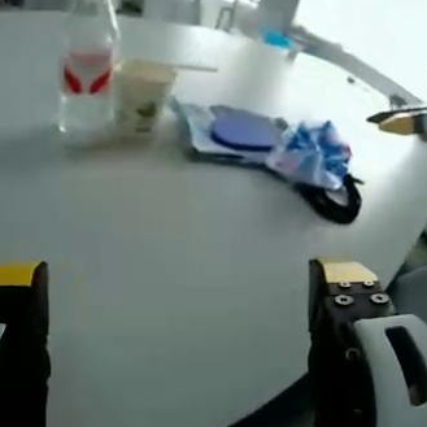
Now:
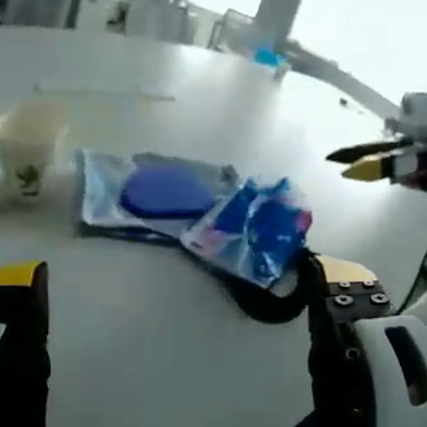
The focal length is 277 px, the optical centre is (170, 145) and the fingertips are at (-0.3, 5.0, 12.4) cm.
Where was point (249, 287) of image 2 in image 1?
[321, 197]
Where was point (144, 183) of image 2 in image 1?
[226, 125]
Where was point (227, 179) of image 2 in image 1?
[281, 127]
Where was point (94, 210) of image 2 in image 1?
[198, 141]
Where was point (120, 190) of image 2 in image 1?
[208, 130]
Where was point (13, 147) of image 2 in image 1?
[138, 85]
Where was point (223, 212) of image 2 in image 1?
[289, 145]
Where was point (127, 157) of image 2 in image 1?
[206, 107]
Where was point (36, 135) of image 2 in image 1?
[156, 77]
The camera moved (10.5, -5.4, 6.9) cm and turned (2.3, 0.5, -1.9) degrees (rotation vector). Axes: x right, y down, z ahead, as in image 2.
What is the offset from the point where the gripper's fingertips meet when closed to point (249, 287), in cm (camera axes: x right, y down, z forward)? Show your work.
Same point in image 1: (321, 197)
Lens distortion: too large to triangulate
Depth by eye: about 23.1 cm
Right of the camera: about 7.5 cm
Down from the camera: about 13.5 cm
From the fingertips = (right, down, depth) - fingertips = (7.5, 13.5, 23.1) - (-0.3, 5.0, 12.4) = (7.8, 8.5, 10.7) cm
If I closed now, would that point be between the fingertips? no
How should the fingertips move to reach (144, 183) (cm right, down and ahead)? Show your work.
Same point in image 1: (226, 125)
Lens distortion: small
Corrected for the turn = (226, 125) rotated by (-2.3, -0.5, 1.9) degrees = (224, 138)
Parallax in x = 224 - 144 = 80 px
Pixels from centre = 224 - 170 = 54 px
Depth = (focal length * move right - pixels from centre * move ahead) / parallax = (277 * 10.5 - 54 * 6.9) / 80 = (2908.5 - 372.6) / 80 = 2535.9 / 80 = 31.7 cm
Right of the camera = (x - centre x) * depth / focal length = (144 - 170) * 31.7 / 277 = -3.0 cm
Down from the camera = (y - centre y) * depth / focal length = (183 - 145) * 31.7 / 277 = 4.3 cm
From the fingertips = (right, down, depth) - fingertips = (-3.0, 4.3, 31.7) - (-0.3, 5.0, 12.4) = (-2.7, -0.7, 19.3) cm
If I closed now, would that point be between the fingertips? no
